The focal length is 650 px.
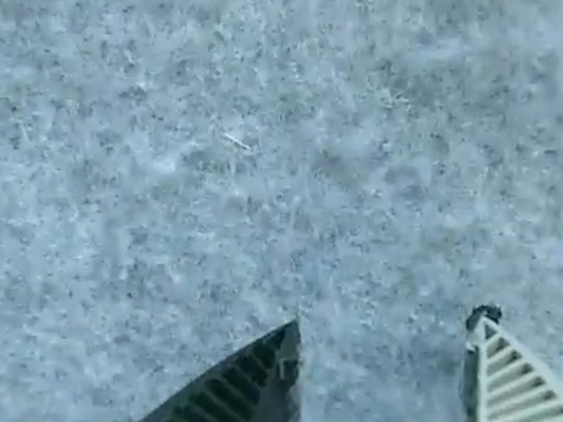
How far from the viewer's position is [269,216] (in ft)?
0.447

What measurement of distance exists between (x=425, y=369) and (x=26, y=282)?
0.291ft

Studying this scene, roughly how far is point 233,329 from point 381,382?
33 mm

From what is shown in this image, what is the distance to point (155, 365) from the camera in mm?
139

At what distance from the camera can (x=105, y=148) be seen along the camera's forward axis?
145 mm

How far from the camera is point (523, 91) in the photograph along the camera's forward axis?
12.7 cm

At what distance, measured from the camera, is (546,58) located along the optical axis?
12.7cm

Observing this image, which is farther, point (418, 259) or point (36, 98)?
point (36, 98)

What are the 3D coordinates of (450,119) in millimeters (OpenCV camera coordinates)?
(34, -18, 130)

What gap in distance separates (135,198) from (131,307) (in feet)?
0.077

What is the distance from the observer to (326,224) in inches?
5.26

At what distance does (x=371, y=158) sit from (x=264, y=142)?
0.023 metres

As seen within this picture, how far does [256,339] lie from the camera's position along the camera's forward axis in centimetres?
12.5

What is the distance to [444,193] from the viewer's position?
129 mm

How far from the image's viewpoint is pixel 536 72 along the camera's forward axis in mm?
127

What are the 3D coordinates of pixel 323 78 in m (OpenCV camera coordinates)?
(0.009, -0.028, 0.136)

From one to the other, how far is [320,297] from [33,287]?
0.064m

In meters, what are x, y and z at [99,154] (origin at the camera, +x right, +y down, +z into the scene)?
(-0.040, -0.012, 0.145)

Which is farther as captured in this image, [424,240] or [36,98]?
[36,98]
